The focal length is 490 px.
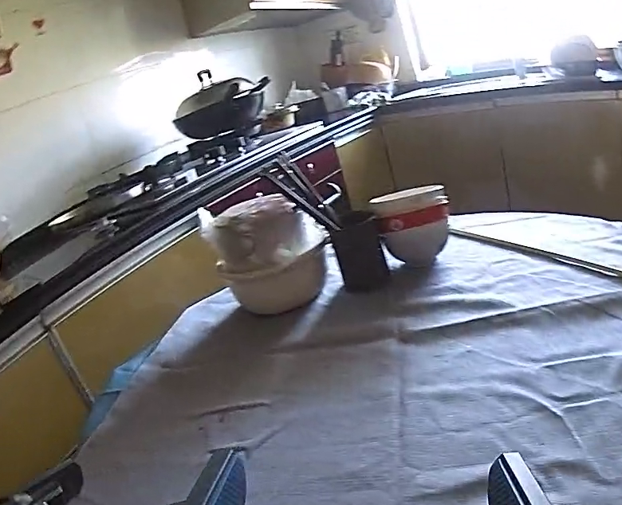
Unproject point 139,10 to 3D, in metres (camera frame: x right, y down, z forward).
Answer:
(-0.628, -0.889, 1.547)

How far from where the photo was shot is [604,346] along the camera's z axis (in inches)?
17.39

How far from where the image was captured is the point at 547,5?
1803 millimetres

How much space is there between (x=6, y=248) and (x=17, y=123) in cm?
35.3

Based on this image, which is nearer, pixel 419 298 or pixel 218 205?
pixel 419 298

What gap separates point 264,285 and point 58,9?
1.248m

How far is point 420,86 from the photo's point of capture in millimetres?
2135

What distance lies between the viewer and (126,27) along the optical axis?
1501 mm

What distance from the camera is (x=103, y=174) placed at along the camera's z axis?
1.431 metres

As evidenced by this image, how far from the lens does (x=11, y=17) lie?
1.130 m

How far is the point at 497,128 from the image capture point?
1.576 metres

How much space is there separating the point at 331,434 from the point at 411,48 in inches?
82.18

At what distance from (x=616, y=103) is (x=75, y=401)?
5.479 ft

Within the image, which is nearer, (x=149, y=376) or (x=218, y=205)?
(x=149, y=376)

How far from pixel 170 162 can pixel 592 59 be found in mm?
1429

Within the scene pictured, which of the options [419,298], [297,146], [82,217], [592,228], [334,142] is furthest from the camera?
[334,142]

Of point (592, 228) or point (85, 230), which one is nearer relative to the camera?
point (592, 228)

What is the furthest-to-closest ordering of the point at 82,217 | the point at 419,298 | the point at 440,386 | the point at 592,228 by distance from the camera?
the point at 82,217 → the point at 592,228 → the point at 419,298 → the point at 440,386

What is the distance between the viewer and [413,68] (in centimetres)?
217.3

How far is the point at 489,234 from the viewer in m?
0.798

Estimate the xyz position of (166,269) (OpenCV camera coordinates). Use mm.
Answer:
(-280, 27, 925)

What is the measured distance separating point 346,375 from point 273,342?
151mm

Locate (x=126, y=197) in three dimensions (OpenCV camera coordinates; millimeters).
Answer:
(-352, -112, 890)
